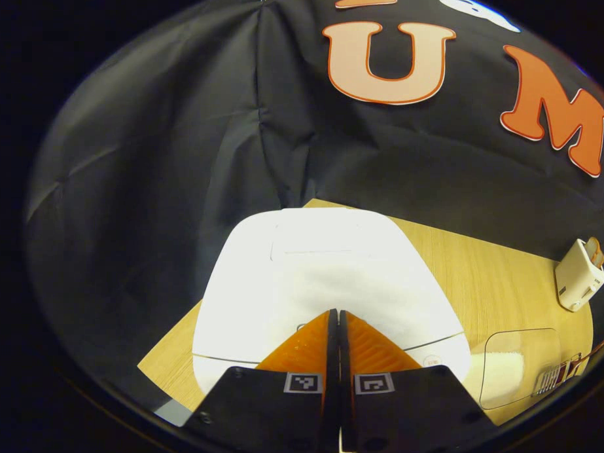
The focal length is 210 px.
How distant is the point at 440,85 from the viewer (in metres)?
0.266

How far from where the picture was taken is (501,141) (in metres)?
0.256

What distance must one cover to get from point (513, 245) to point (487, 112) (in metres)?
0.495

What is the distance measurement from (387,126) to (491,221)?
424 millimetres

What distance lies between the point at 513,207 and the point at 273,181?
2.532ft

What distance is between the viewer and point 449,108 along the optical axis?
0.293 meters

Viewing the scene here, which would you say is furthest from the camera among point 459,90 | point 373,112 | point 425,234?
point 425,234

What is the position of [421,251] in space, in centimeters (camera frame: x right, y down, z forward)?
(30.7, 7.6, 47.6)

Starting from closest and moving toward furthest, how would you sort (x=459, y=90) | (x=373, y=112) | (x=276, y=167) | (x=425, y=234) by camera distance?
(x=459, y=90) → (x=373, y=112) → (x=425, y=234) → (x=276, y=167)

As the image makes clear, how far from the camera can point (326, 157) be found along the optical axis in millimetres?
609

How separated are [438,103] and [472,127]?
95 mm

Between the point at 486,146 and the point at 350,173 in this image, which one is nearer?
the point at 486,146

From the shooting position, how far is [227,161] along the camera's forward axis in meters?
0.611

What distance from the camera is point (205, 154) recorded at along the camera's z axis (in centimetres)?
56.2

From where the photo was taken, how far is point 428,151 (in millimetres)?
398

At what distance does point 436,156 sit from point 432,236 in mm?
270

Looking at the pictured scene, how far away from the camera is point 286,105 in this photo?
1.823 ft

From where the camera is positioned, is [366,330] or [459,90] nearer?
[366,330]

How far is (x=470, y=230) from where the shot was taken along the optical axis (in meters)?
0.478

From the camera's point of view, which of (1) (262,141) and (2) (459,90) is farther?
(1) (262,141)

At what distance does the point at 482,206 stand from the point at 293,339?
57.9cm

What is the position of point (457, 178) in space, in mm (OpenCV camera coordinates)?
(375, -138, 397)

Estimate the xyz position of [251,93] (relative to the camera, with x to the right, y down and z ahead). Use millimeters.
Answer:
(-187, -489, 543)
